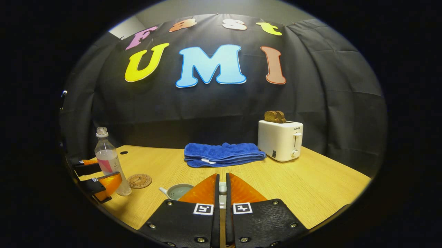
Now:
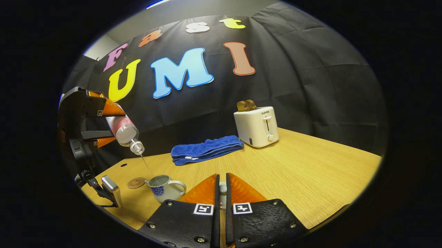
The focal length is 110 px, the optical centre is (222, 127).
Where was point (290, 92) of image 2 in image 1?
[314, 109]
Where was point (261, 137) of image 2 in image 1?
[287, 152]
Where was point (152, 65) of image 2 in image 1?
[181, 52]
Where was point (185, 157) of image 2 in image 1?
[202, 159]
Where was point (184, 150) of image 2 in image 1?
[200, 150]
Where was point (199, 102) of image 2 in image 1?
[225, 102]
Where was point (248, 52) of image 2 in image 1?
[282, 61]
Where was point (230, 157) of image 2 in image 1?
[252, 167]
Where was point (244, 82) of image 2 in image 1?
[273, 90]
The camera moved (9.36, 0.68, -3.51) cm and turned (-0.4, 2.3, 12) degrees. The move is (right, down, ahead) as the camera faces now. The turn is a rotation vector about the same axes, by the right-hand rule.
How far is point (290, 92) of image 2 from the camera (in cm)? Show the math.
In image 1: (314, 109)
Lens distortion: too large to triangulate
Depth by eye ≈ 56.5 cm
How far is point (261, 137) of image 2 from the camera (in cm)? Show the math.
In image 1: (287, 152)
Lens distortion: too large to triangulate
Depth by eye ≈ 39.7 cm
